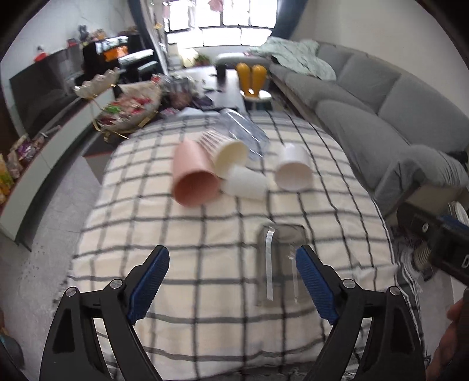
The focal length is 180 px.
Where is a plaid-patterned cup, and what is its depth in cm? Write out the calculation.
Position in the image: (227, 152)
Endpoints: (210, 157), (240, 141)
Apparent size = sqrt((240 - 210)^2 + (157 - 141)^2) = 34 px
Real size ≈ 5.7 cm
Depth = focal length * real size / apparent size = 180 * 5.7 / 34 = 30.2 cm
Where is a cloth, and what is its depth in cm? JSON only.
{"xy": [295, 56], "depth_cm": 158.1}
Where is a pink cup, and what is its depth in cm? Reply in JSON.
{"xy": [196, 183], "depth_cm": 29.1}
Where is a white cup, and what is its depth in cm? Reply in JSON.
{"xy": [293, 173], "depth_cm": 28.2}
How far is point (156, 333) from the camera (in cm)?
16.3
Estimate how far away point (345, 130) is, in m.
0.716
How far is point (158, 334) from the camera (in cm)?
16.3
